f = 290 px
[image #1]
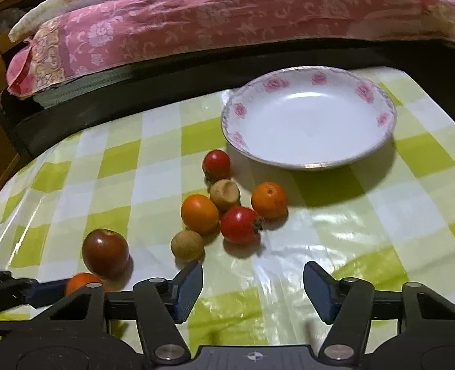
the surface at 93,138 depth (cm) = 39.9
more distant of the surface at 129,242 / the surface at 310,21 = surface at 310,21
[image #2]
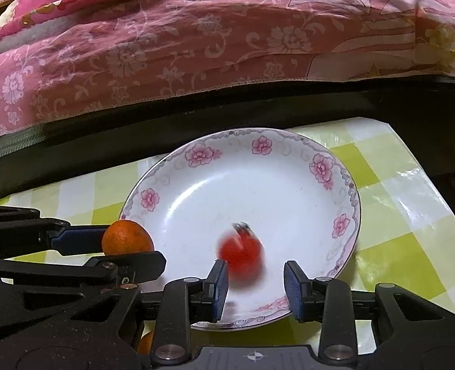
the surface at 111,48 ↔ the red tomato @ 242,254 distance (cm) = 23.9
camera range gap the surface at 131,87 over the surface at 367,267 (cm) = 10.3
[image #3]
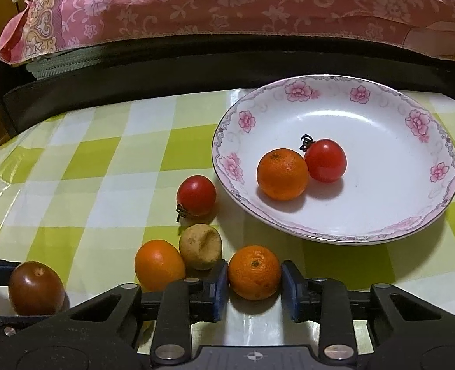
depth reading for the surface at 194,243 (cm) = 16.9
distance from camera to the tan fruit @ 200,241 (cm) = 17.0
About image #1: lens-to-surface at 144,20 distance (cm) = 34.4
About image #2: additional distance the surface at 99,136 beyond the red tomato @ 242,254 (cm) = 12.2
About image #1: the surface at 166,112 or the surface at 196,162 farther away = surface at 166,112
